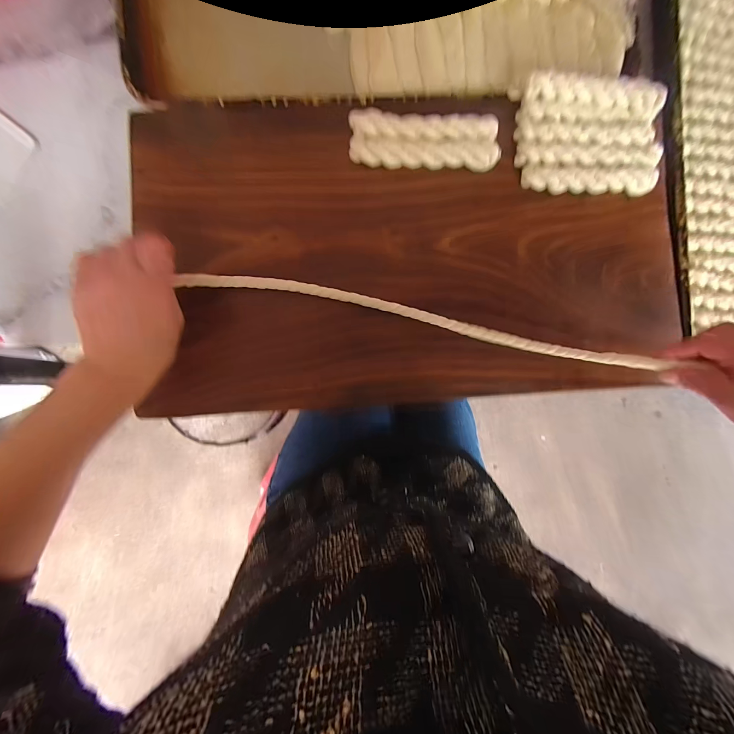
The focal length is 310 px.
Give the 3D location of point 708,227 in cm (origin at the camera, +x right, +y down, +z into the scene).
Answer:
(44.4, -18.2, 41.0)

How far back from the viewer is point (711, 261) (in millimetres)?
408

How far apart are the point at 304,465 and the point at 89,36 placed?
23.86 inches

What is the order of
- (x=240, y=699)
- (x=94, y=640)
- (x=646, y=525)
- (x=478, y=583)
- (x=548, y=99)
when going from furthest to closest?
1. (x=646, y=525)
2. (x=94, y=640)
3. (x=548, y=99)
4. (x=478, y=583)
5. (x=240, y=699)

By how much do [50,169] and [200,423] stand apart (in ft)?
2.22

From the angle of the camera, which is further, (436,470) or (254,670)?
(436,470)

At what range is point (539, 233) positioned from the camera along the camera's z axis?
364 millimetres

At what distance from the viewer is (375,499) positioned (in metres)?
0.41

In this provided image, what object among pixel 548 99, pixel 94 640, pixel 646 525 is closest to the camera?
pixel 548 99

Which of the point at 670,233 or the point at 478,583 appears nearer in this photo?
the point at 478,583

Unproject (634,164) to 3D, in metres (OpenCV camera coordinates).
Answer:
(0.306, -0.231, 0.359)

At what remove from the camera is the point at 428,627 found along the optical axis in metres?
0.14

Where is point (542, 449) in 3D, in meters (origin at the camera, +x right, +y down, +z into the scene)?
(0.677, 0.319, 1.211)

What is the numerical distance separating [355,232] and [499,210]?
16.8 centimetres

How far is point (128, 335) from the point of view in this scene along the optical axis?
0.845 feet

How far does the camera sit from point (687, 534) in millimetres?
1217

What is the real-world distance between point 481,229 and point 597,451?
1298mm

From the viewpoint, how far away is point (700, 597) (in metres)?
1.21

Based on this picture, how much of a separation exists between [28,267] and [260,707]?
48.2 centimetres

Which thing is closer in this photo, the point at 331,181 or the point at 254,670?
the point at 254,670

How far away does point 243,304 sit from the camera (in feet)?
1.08

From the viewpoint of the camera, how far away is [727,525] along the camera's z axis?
1.17 metres

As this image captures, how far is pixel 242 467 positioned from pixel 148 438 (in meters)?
0.34
